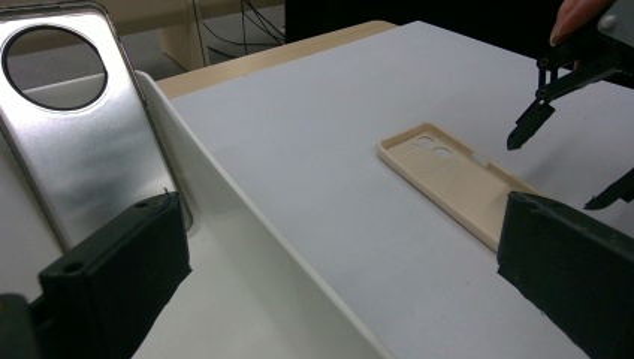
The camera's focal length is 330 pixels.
**Distance, the case near [456, 180] to the silver metal plate near [82, 127] in inches?**
roughly 12.0 inches

**Tell me the distance from the viewpoint to the case near [456, 180]. (Unit: inches)**
roughly 12.1 inches

**what's the real distance the spot at pixel [15, 127] to the spot at pixel [580, 129]
(Unit: inches)**
roughly 20.6 inches

